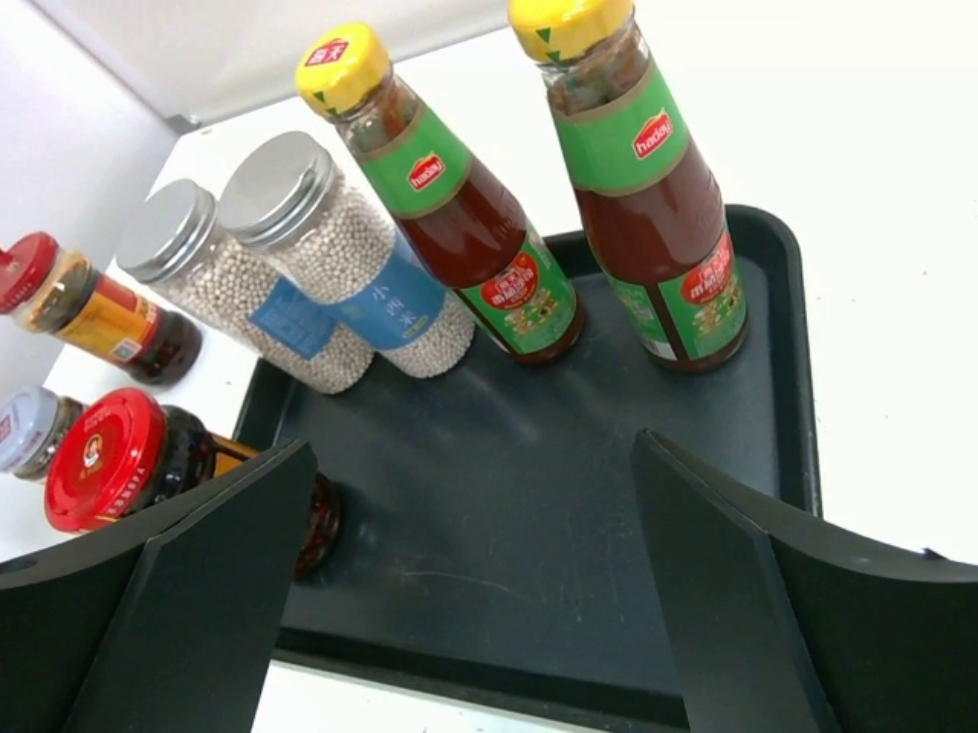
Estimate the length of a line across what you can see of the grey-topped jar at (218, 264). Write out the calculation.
Actual size ≈ 15.5 cm
Edge pixels: (135, 212), (370, 361)
Size in pixels = √((370 - 135)² + (361 - 212)²) = 278 px
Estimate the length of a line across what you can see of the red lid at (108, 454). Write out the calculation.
Actual size ≈ 6.4 cm
Edge pixels: (66, 530), (143, 393)
Size in pixels = √((143 - 66)² + (530 - 393)²) = 157 px
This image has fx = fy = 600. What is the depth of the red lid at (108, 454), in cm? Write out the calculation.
Distance = focal length · actual size / size in pixels = 600 · 6.4 / 157 = 24.5 cm
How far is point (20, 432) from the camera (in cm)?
38.6
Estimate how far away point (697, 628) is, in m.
0.103
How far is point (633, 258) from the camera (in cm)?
22.1
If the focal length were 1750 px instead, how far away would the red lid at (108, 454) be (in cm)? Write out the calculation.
Distance = focal length · actual size / size in pixels = 1750 · 6.4 / 157 = 71.3 cm
